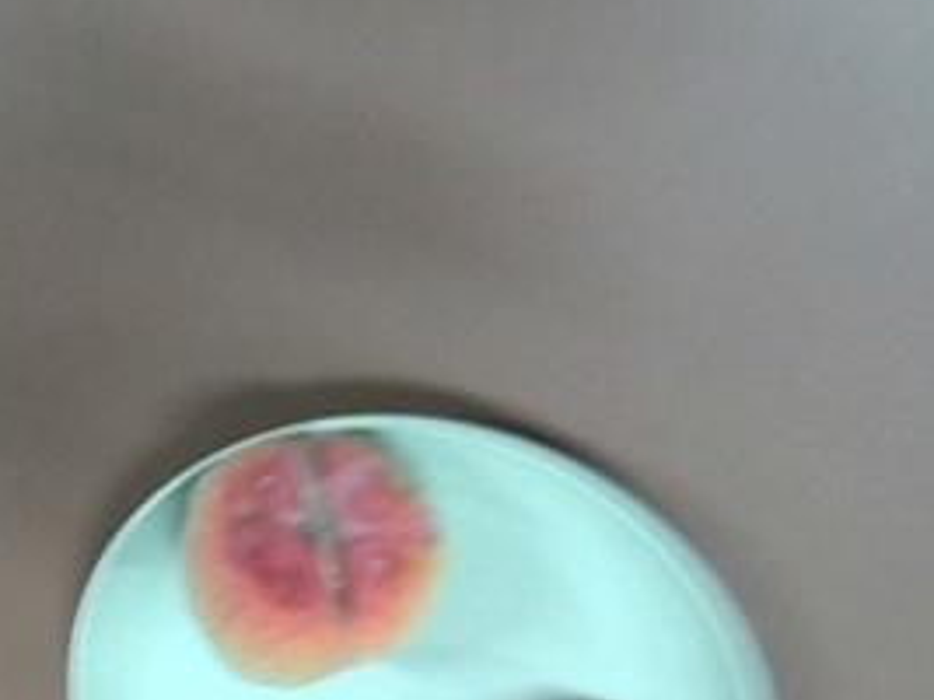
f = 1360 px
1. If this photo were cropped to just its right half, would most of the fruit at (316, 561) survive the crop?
no
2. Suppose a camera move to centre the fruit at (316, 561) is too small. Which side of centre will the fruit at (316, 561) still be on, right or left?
left
